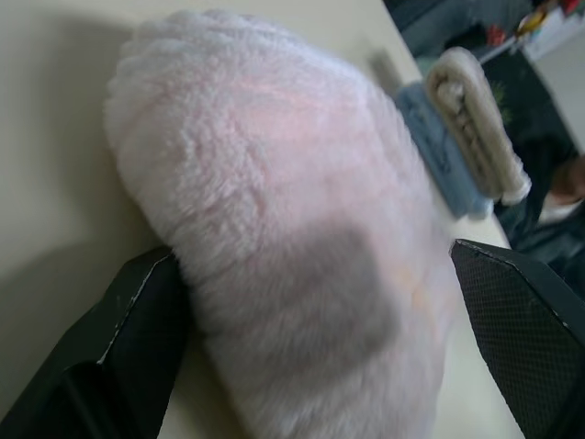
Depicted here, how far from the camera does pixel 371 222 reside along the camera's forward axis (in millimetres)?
112

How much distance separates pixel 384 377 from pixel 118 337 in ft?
0.197

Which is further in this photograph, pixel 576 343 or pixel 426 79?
pixel 426 79

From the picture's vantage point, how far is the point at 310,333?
3.16 inches

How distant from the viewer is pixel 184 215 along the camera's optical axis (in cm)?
7.7

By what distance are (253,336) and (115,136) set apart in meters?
0.055

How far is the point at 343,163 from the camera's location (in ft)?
0.378

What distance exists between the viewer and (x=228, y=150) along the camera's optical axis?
7.8 centimetres

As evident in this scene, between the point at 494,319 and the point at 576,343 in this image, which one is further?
the point at 494,319

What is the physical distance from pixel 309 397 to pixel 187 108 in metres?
0.067

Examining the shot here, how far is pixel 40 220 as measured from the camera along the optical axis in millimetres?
74

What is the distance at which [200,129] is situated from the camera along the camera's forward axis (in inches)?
3.02

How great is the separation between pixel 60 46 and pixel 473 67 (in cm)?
36.2

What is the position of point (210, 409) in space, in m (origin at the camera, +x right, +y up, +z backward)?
(-0.017, -0.040, -0.076)

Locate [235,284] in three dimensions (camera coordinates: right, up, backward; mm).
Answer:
(-12, -14, -77)

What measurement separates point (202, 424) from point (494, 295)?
0.232 feet

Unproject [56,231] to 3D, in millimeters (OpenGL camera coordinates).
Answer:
(-49, -3, -74)

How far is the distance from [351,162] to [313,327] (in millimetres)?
60

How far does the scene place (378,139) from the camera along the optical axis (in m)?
0.150

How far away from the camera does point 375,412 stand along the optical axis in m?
0.081

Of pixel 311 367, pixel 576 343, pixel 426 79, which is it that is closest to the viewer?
pixel 576 343

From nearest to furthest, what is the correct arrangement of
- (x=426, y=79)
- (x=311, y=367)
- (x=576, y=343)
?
(x=576, y=343) → (x=311, y=367) → (x=426, y=79)
